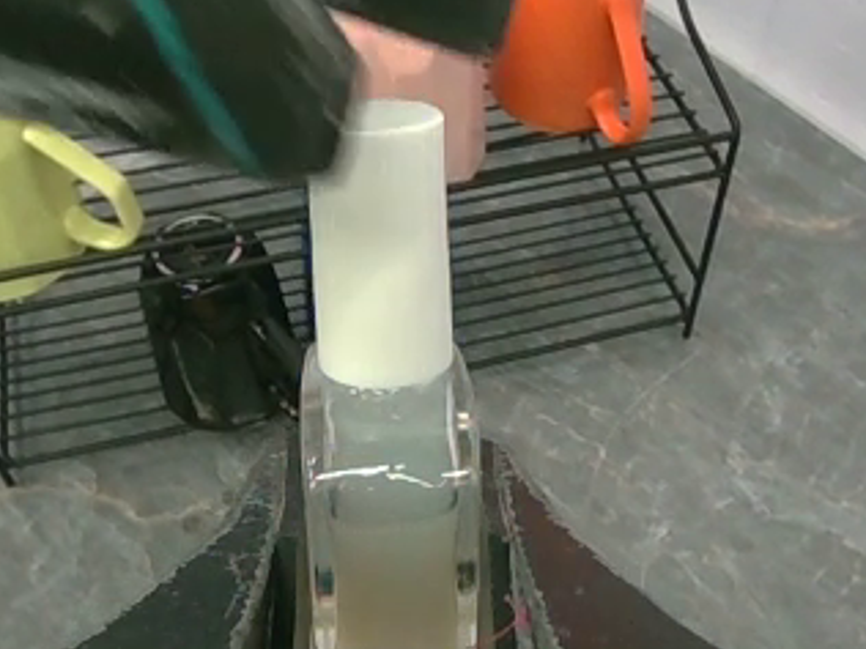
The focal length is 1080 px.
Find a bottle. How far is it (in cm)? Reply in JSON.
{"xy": [387, 425], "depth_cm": 12.2}
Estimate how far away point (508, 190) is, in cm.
75.3
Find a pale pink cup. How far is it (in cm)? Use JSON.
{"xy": [401, 69], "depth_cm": 50.2}
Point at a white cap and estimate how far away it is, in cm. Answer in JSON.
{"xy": [382, 269], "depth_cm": 11.8}
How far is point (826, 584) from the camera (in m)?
0.57
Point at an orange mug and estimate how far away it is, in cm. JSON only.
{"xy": [571, 64], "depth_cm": 56.0}
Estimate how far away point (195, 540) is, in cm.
59.5
